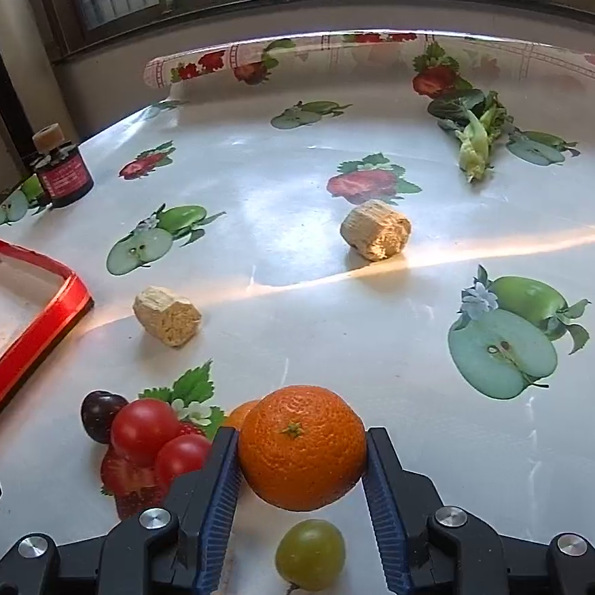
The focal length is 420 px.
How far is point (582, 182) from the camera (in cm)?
29.2
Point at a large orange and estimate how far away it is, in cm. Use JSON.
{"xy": [301, 446], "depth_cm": 10.5}
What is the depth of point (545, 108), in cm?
38.5
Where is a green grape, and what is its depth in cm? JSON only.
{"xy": [310, 554], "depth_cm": 13.2}
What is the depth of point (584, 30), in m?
0.70
